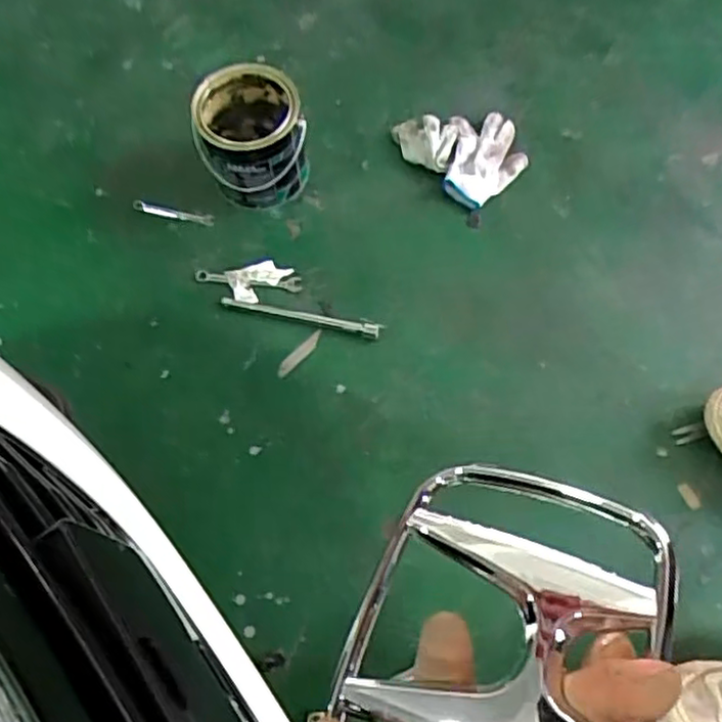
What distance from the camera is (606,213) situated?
1.151 meters

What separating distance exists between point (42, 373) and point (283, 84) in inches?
22.91

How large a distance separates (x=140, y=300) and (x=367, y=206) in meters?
0.387

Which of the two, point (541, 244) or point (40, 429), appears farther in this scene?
point (541, 244)

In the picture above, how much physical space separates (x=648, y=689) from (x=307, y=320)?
89.2 centimetres

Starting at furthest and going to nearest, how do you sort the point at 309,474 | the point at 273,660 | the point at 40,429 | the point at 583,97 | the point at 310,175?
1. the point at 583,97
2. the point at 310,175
3. the point at 309,474
4. the point at 273,660
5. the point at 40,429

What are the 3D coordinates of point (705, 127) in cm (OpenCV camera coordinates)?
(60.1, -40.8, 123.6)

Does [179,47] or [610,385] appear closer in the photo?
[610,385]

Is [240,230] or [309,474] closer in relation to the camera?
[309,474]

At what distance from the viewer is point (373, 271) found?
3.577 feet

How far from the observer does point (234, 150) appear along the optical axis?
101.8 cm

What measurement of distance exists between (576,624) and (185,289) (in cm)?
95.3

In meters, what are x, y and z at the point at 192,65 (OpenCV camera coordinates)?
(-0.293, -0.514, 1.234)

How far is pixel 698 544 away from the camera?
97.3 centimetres

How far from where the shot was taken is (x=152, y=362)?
1053mm

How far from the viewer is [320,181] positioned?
1.126 meters

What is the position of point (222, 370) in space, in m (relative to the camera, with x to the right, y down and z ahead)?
(-0.207, 0.015, 1.057)

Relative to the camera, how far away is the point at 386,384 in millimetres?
1048

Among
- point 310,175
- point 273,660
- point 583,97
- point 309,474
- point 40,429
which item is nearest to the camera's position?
point 40,429

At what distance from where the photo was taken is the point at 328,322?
3.494 ft

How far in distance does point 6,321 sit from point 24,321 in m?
0.025

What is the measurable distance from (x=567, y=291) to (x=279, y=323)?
1.451 ft

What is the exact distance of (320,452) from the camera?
101.8 centimetres
